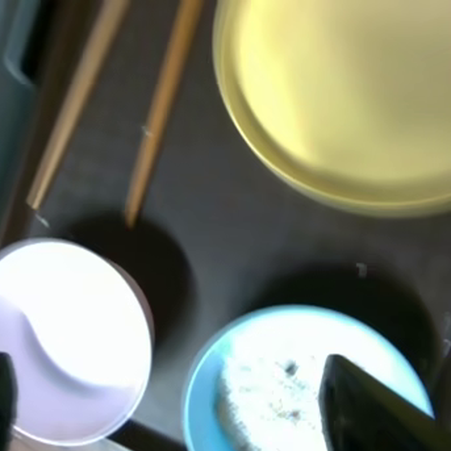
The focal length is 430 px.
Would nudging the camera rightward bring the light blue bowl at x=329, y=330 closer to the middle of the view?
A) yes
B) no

A

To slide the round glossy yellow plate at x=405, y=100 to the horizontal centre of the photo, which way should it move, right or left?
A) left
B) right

A

